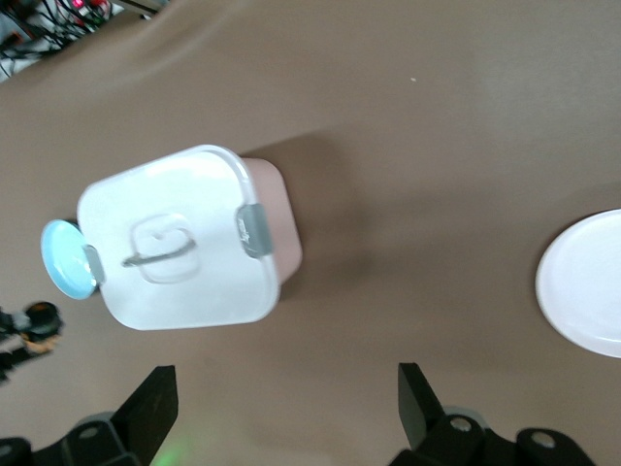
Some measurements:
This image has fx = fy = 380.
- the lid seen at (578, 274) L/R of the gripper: Right
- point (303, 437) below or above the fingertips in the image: Below
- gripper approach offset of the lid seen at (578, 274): 290 millimeters
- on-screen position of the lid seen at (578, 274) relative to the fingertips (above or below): Above
